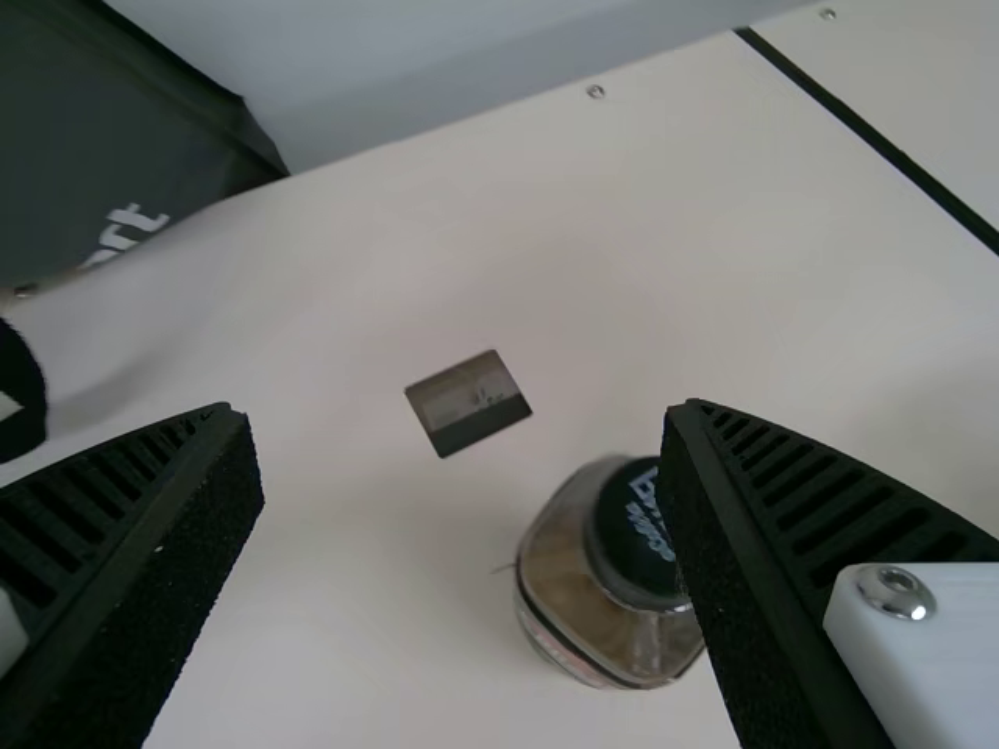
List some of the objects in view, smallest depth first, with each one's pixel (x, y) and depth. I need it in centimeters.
- glass jar with black lid: [653, 531], 16.0 cm
- black fabric bag: [110, 139], 31.4 cm

